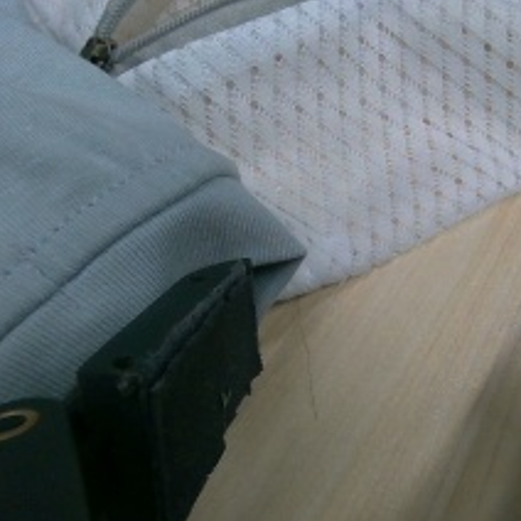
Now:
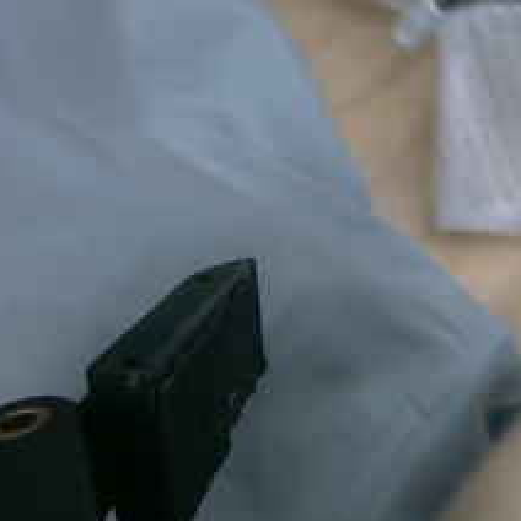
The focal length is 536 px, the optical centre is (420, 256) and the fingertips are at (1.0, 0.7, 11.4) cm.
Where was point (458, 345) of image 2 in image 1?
[124, 174]
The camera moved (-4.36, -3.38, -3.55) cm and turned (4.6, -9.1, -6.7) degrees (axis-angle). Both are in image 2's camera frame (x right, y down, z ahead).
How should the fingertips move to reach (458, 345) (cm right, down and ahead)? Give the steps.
In image 1: (124, 174)
Lens distortion: small
Without the rotation = (124, 174) rotated by (-4.6, 9.1, 6.7) degrees = (237, 195)
Disparity in x = 237 − 458 = -221 px
Pixels from centre = 237 − 420 = -183 px
Depth = (focal length × move right − pixels from centre × move ahead) ÷ disparity = (536 × (-4.36) − (-183) × (-3.55)) ÷ (-221) = (-2336.96 − 649.65) ÷ (-221) = -2986.61 ÷ (-221) = 13.5 cm
Right of the camera = (x − centre x) × depth ÷ focal length = (458 − 420) × 13.5 ÷ 536 = 1.0 cm
Down from the camera = (y − centre y) × depth ÷ focal length = (345 − 256) × 13.5 ÷ 536 = 2.2 cm
Offset = (right, down, depth) − fingertips = (1.0, 2.2, 13.5) − (1.0, 0.7, 11.4) = (0.0, 1.5, 2.1) cm
Between the fingers? no
